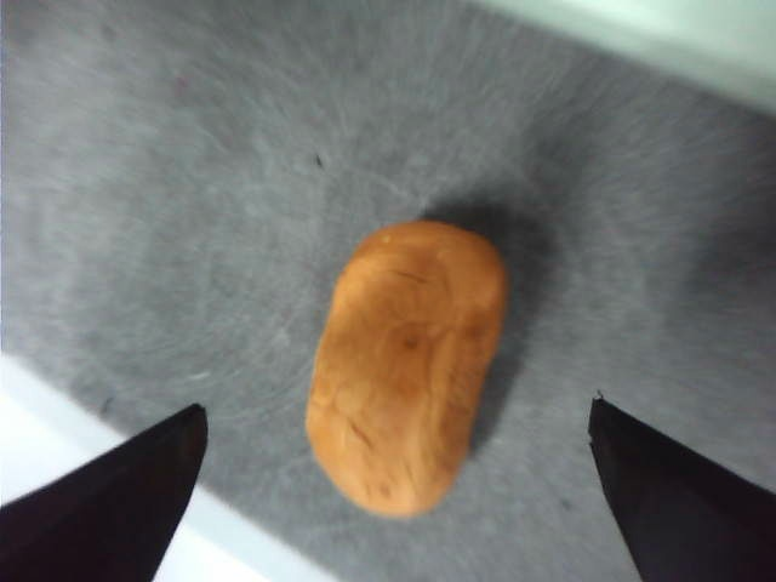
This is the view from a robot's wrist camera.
Query: Before I do anything, I need to know how wide the potato near (406, 365) is. Use m.
Result: About 0.049 m
Query: Work out how long the potato near (406, 365) is. Use m.
Result: About 0.087 m
